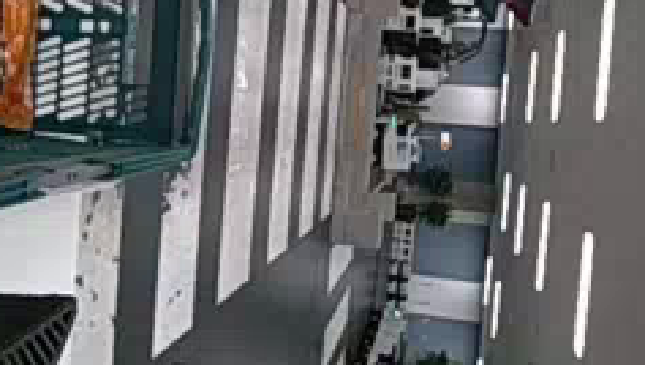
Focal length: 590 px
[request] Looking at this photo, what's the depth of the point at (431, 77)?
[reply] In this image, the depth of the point at (431, 77) is roughly 987.9 cm.
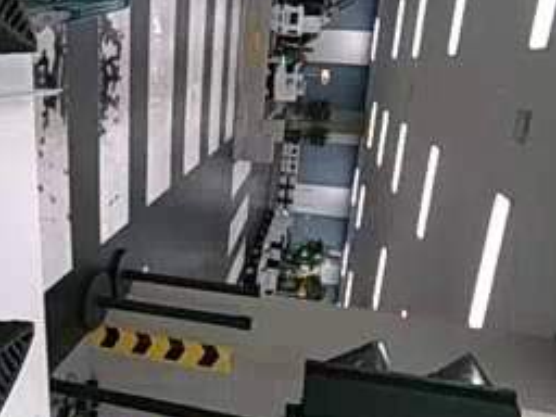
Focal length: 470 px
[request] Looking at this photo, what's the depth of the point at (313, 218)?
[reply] In this image, the depth of the point at (313, 218) is roughly 1269.1 cm.
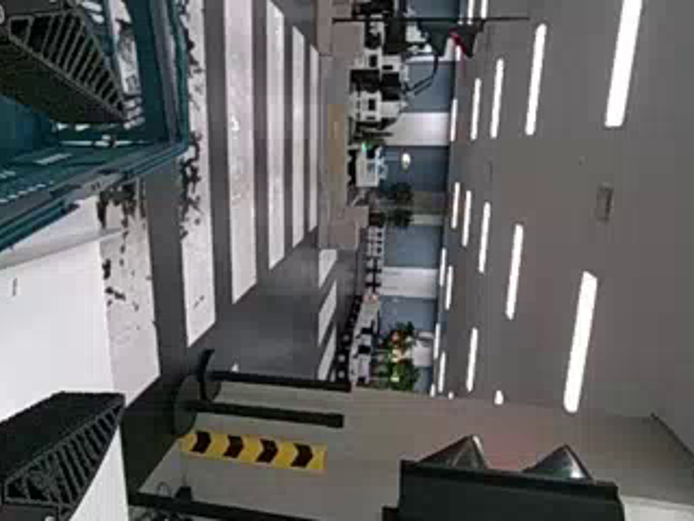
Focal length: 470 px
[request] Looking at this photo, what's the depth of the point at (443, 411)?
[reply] In this image, the depth of the point at (443, 411) is roughly 296.6 cm.
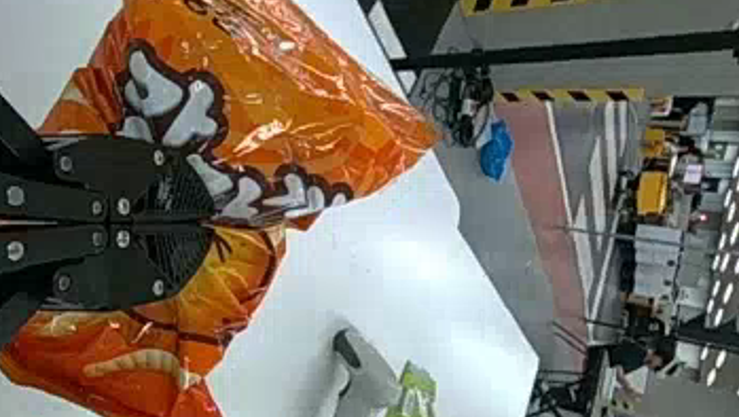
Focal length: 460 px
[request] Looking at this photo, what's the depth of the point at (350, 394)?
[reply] In this image, the depth of the point at (350, 394) is roughly 47.5 cm.
